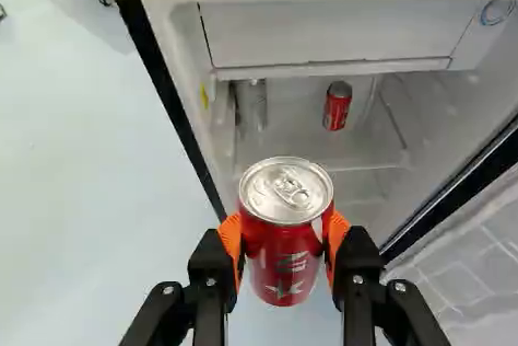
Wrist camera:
If someone looks at this photo as it is, which side, right or left, should they search for the fridge located at (474, 158)?
right

If you stood opposite the camera facing the lens, which side is the fridge located at (474, 158) on, right or left?
left

